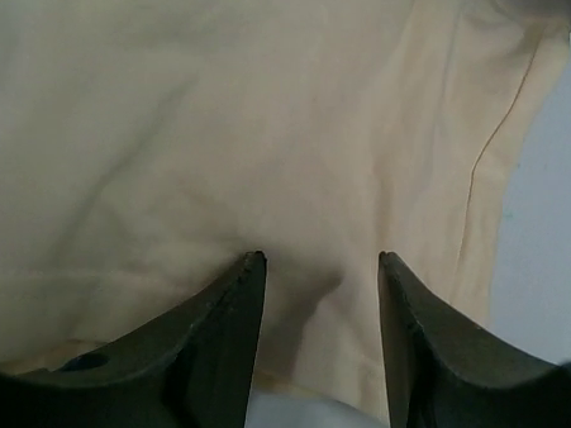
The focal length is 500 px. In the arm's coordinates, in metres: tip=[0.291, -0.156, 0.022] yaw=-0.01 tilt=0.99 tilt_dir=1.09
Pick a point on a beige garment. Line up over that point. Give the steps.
Beige garment: at (212, 66)
Going straight down, the gripper lands at: (303, 255)
Gap right in the image ≈ -0.030 m
Gap up in the image ≈ 0.057 m
Image right, in the arm's axes = (cos(yaw), sin(yaw)) = (cos(-0.01), sin(-0.01)) = (1.000, -0.010)
Image up, in the arm's axes = (-sin(yaw), cos(yaw)) = (0.010, 1.000)
Move = gap right × image right + gap up × image up = -0.030 × (1.000, -0.010) + 0.057 × (0.010, 1.000) = (-0.029, 0.057) m
Target = tip + move = (0.291, -0.156) + (-0.029, 0.057) = (0.262, -0.099) m
Distance to move = √((-0.029)² + 0.057²) = 0.064 m
Lined up before moving (within 0.02 m)? 0.064 ≥ 0.02, so no
